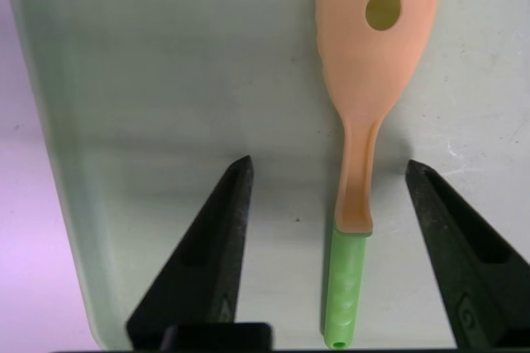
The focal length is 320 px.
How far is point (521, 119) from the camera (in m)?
0.123
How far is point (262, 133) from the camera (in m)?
0.121
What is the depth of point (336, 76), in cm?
10.5
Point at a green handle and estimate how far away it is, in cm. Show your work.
Location: (344, 287)
Endpoints: (326, 283), (360, 289)
Apparent span = sqrt((360 - 326)^2 + (289 - 283)^2) = 35 px
Real span: about 1.5 cm
Distance = focal length * real span / apparent span = 320 * 1.5 / 35 = 13.7 cm
